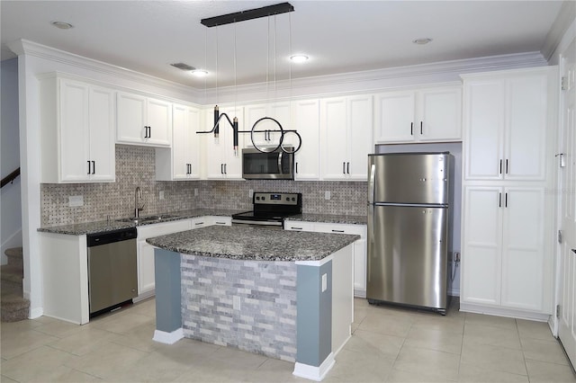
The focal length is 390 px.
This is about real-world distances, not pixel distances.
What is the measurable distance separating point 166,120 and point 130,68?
72 centimetres

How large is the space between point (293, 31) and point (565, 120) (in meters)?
2.43

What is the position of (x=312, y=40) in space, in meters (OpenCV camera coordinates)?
(0.23, -1.43, 3.73)

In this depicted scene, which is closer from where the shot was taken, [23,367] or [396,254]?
[23,367]

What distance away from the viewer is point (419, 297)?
4031 millimetres

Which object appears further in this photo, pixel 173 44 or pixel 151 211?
pixel 151 211

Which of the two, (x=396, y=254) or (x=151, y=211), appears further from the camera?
(x=151, y=211)

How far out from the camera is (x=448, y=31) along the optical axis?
3.47 meters

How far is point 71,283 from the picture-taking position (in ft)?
12.3

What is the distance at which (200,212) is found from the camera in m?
5.51

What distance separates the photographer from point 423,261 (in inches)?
158

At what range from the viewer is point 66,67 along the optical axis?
4.14 metres

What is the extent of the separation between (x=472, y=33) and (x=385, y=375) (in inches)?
117

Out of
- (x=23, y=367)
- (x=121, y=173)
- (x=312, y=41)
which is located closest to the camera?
(x=23, y=367)

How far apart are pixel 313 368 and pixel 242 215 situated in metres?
2.67

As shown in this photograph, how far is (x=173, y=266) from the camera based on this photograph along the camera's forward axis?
3301 mm

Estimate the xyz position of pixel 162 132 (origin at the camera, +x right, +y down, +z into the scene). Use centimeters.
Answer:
(-157, -74, 493)

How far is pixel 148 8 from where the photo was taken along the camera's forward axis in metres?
2.97

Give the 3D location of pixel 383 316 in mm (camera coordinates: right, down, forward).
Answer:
(971, 1263, 3990)

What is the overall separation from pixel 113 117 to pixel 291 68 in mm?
2084

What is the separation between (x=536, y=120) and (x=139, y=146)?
14.5ft

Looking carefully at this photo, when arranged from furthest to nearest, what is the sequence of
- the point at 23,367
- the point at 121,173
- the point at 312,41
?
the point at 121,173, the point at 312,41, the point at 23,367

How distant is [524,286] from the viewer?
3762 mm
